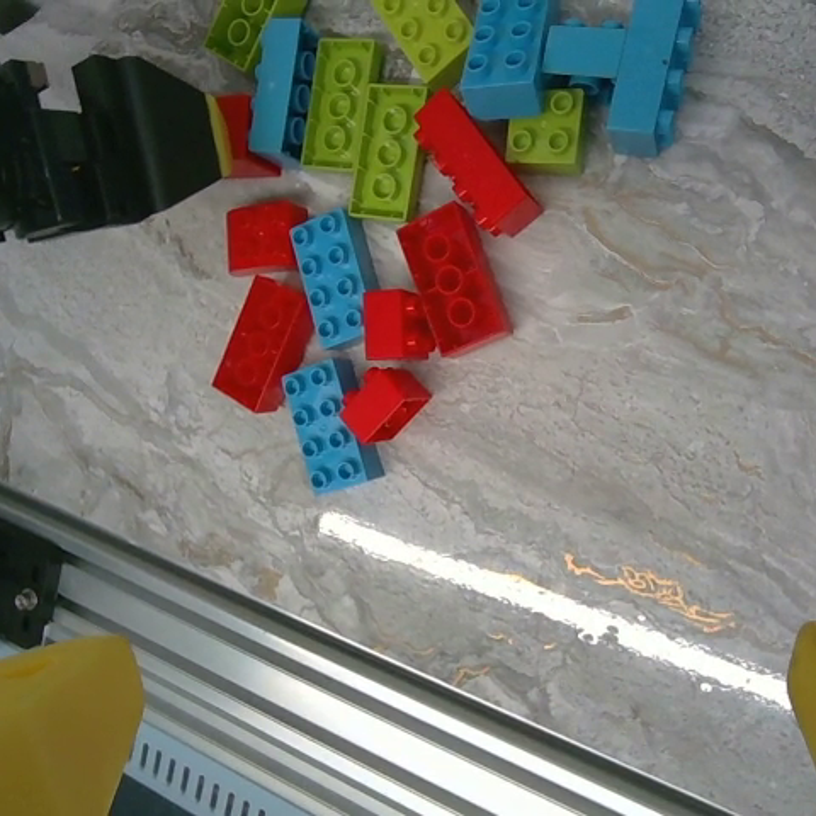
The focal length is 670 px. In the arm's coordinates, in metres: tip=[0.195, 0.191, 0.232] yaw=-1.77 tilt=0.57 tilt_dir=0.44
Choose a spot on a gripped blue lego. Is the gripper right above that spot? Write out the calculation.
Gripped blue lego: pixel (288, 67)
Going straight down, the gripper lands at: (636, 488)
Gap right in the picture ≈ -0.152 m
Gap up in the picture ≈ 0.202 m
Picture right, in the arm's axes = (cos(yaw), sin(yaw)) = (cos(-1.77), sin(-1.77)) = (-0.198, -0.980)
Picture up, in the arm's axes = (-sin(yaw), cos(yaw)) = (0.980, -0.198)
Move = gap right × picture right + gap up × picture up = -0.152 × (-0.198, -0.980) + 0.202 × (0.980, -0.198) = (0.228, 0.109) m
Target = tip + move = (0.195, 0.191) + (0.228, 0.109) = (0.423, 0.300) m
Distance to move = √(0.228² + 0.109²) = 0.253 m
Lined up (within 0.02 m)? 0.253 ≥ 0.02, so no
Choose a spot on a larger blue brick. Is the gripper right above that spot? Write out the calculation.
Larger blue brick: pixel (502, 68)
Going straight down, the gripper lands at: (636, 488)
Gap right in the picture ≈ -0.044 m
Gap up in the picture ≈ 0.177 m
Picture right, in the arm's axes = (cos(yaw), sin(yaw)) = (cos(-1.77), sin(-1.77)) = (-0.198, -0.980)
Picture up, in the arm's axes = (-sin(yaw), cos(yaw)) = (0.980, -0.198)
Move = gap right × picture right + gap up × picture up = -0.044 × (-0.198, -0.980) + 0.177 × (0.980, -0.198) = (0.182, 0.008) m
Target = tip + move = (0.195, 0.191) + (0.182, 0.008) = (0.377, 0.199) m
Distance to move = √(0.182² + 0.008²) = 0.182 m
Lined up (within 0.02 m)? 0.182 ≥ 0.02, so no
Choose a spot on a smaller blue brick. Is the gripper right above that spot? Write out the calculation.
Smaller blue brick: pixel (340, 463)
Going straight down, the gripper lands at: (636, 488)
Gap right in the picture ≈ -0.136 m
Gap up in the picture ≈ 0.012 m
Picture right, in the arm's axes = (cos(yaw), sin(yaw)) = (cos(-1.77), sin(-1.77)) = (-0.198, -0.980)
Picture up, in the arm's axes = (-sin(yaw), cos(yaw)) = (0.980, -0.198)
Move = gap right × picture right + gap up × picture up = -0.136 × (-0.198, -0.980) + 0.012 × (0.980, -0.198) = (0.039, 0.131) m
Target = tip + move = (0.195, 0.191) + (0.039, 0.131) = (0.234, 0.322) m
Distance to move = √(0.039² + 0.131²) = 0.137 m
Lined up (within 0.02 m)? 0.137 ≥ 0.02, so no
